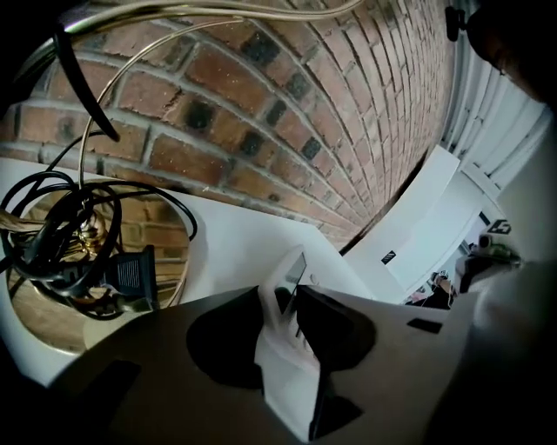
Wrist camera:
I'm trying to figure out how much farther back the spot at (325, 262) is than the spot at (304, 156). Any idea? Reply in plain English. Around 6.6 centimeters, I think.
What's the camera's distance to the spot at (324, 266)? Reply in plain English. It's 28.8 centimeters away.
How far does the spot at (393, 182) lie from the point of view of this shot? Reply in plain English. Around 70.5 centimeters.
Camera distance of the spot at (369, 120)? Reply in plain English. Depth: 24.5 centimeters.
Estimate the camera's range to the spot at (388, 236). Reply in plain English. It's roughly 88.8 centimeters from the lens.
